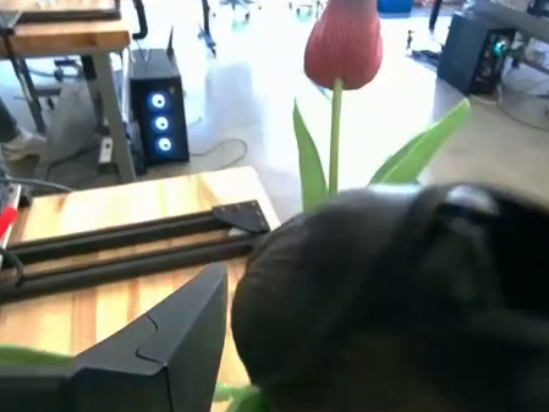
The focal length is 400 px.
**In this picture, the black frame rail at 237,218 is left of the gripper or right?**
left

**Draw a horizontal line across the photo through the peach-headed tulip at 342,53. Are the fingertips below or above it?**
below

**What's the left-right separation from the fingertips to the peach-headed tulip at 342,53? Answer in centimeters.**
right 2.0cm

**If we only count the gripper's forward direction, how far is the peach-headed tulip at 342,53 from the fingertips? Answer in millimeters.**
82mm

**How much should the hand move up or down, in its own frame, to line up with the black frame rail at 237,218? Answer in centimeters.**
down 11.9cm

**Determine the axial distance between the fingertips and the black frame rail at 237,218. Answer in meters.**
0.362m

